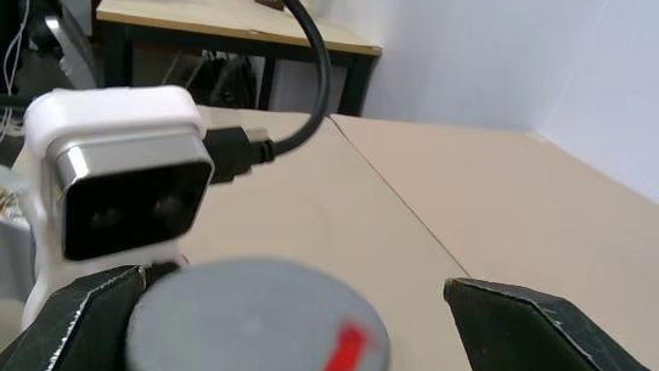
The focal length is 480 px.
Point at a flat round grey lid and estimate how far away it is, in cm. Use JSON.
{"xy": [254, 337], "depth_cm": 8.2}
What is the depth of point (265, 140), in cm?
17.0
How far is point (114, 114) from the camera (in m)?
0.121
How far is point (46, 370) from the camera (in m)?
0.061
